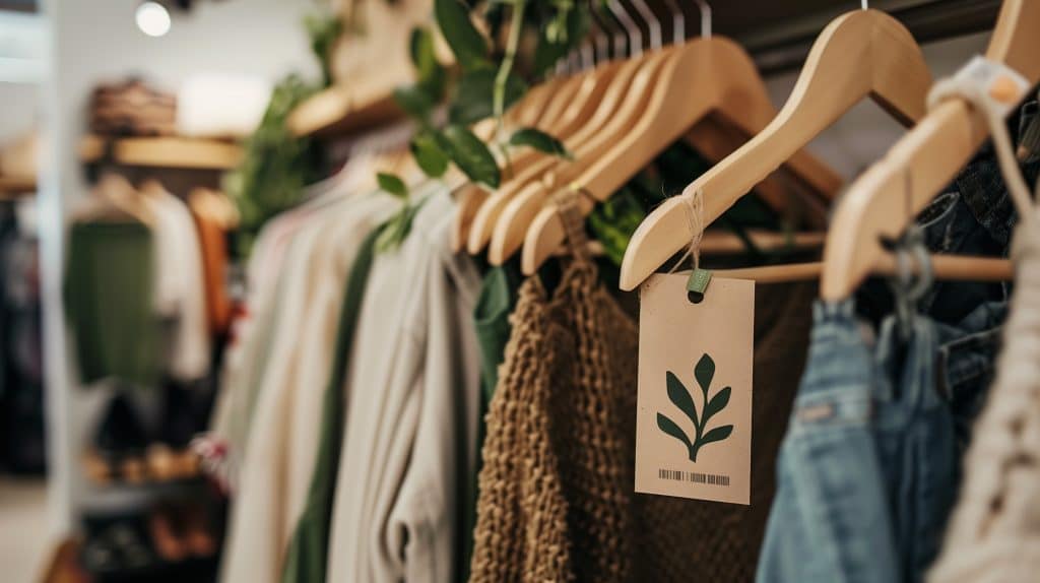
Input: Hey, which is nearer the camera, the brown paper hang tag seen at (696, 389) or the knitted brown sweater seen at (595, 446)?
Output: the brown paper hang tag
Input: Checking: how far is pixel (676, 332) from my camera right now? Say it as you would aloud.
Output: forty-three centimetres
Input: Is the camera closer to pixel (601, 358) than to pixel (839, 448)?
Output: no
